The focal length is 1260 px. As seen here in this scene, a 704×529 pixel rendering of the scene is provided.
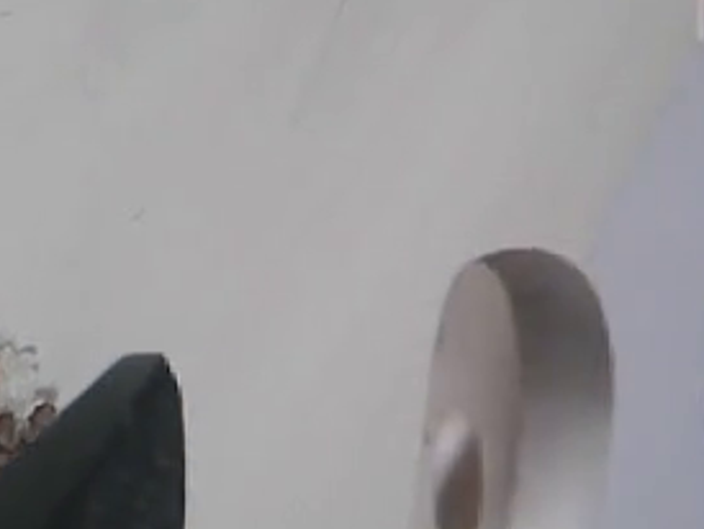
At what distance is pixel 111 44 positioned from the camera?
12.64 inches

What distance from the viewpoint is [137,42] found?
33.0 cm

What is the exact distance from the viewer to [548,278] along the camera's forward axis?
0.382 feet

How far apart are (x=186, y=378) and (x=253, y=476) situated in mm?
78

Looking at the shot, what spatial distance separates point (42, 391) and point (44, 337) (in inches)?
0.62

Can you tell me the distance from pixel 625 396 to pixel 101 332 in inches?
16.64

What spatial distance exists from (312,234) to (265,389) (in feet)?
0.185

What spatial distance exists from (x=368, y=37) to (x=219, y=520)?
176 mm

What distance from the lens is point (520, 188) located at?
2.038 ft

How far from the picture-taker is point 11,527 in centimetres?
9.0

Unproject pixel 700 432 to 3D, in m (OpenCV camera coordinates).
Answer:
(0.190, 0.091, 0.698)

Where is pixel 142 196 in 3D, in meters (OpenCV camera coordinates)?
(-0.058, -0.019, 0.356)

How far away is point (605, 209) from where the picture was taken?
76.5 centimetres

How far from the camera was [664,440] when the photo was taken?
698 mm

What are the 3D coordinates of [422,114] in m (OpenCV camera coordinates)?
(0.028, -0.059, 0.497)

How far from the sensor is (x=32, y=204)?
318mm

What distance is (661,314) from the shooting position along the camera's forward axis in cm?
74.4

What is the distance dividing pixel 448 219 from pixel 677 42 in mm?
312
